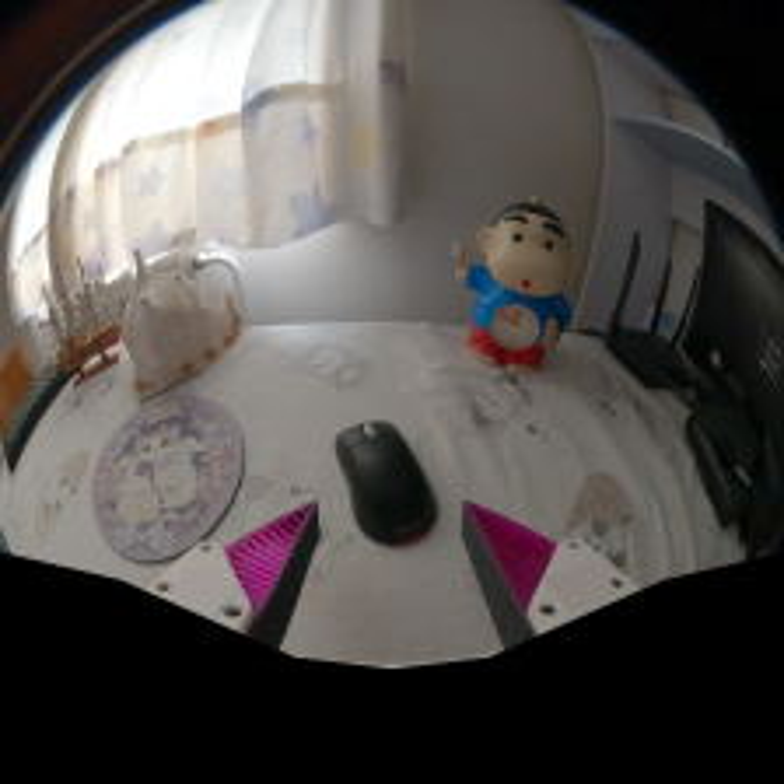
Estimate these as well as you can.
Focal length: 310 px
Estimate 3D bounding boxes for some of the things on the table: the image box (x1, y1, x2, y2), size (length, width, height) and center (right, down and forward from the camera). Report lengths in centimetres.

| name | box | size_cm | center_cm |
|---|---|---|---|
| black computer mouse | [336, 420, 438, 546] | [11.0, 6.3, 3.2] | [-0.9, 7.5, 24.9] |

